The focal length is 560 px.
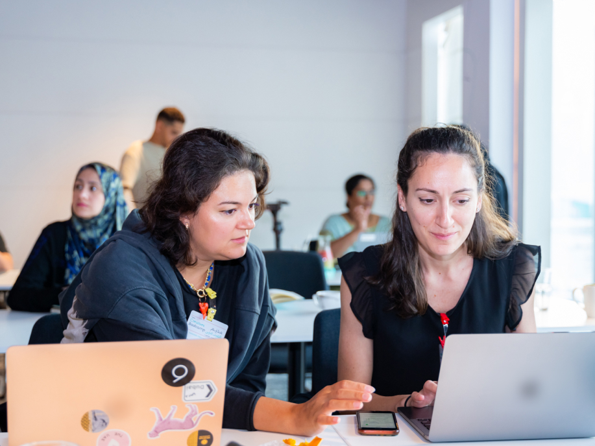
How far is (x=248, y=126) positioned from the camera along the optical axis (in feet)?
17.1

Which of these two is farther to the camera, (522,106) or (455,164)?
(522,106)

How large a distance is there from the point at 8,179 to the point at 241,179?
4129 mm

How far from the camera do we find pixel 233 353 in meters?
1.55

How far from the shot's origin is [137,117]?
16.6ft

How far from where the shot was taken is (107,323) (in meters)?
1.33

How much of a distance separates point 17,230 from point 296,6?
10.5 ft

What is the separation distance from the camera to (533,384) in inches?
39.6

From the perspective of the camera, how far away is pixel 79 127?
4991 mm

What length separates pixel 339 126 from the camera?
5.38m

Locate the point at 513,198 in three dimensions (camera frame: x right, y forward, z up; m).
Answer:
(1.44, 3.71, 0.16)

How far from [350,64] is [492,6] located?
1.88 meters

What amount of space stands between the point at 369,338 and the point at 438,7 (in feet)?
12.4

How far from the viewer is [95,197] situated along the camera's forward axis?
2658 millimetres

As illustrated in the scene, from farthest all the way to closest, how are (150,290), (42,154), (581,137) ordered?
(42,154) > (581,137) > (150,290)

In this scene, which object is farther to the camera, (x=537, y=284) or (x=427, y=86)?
(x=427, y=86)

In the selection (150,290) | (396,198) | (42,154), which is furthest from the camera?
(42,154)

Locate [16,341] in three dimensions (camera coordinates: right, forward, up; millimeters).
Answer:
(-947, 1919, -402)

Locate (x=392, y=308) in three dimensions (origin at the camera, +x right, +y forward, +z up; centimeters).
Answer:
(27, 157, -24)

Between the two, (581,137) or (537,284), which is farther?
(581,137)

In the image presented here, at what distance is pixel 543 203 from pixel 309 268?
67.3 inches

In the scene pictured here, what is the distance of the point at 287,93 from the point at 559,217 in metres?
2.72

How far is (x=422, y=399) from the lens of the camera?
1251mm
